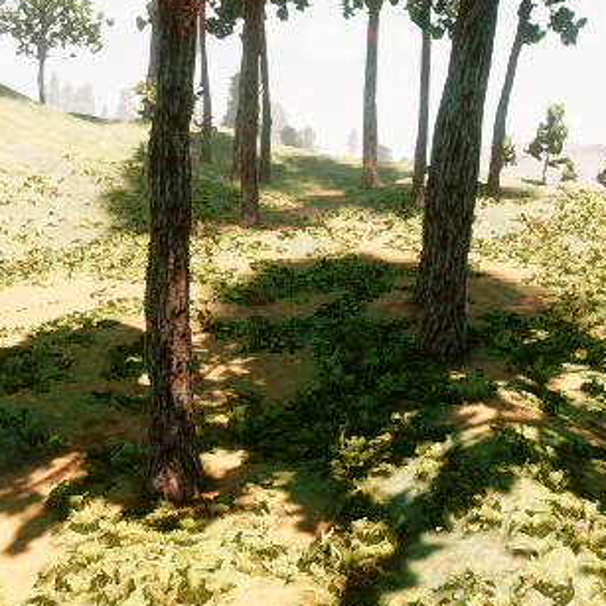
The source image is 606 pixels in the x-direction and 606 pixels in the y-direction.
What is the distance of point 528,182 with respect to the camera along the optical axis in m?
51.7

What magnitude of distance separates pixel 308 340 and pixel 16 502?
8359 millimetres

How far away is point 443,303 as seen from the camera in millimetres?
12905

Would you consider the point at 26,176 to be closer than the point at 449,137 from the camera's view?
No

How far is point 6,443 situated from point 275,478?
449 centimetres

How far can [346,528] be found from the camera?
780cm

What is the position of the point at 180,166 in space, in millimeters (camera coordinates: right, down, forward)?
(-1541, -1727, 8335)

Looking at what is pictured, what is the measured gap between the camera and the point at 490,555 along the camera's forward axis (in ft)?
20.8

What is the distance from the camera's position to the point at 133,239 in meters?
28.2

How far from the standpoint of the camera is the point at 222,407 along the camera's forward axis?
12.4m

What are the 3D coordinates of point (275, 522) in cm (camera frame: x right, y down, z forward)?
(-34, 289, 820)

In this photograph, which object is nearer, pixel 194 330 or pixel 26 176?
pixel 194 330

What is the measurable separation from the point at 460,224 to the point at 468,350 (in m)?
2.67

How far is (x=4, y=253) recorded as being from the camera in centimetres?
2944

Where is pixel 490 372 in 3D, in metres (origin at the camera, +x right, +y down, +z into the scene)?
(3.67, 1.36, 11.99)

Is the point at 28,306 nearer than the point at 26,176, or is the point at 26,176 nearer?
the point at 28,306

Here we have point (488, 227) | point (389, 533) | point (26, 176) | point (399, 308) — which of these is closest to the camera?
point (389, 533)

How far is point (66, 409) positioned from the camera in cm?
1165

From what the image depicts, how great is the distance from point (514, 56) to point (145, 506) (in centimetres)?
3265

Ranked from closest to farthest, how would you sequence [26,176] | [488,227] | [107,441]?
1. [107,441]
2. [488,227]
3. [26,176]

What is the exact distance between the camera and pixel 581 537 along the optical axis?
19.6 ft

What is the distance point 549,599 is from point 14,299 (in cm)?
1975

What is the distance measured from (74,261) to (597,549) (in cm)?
2309
